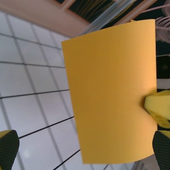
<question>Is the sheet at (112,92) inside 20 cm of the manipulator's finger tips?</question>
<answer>yes</answer>
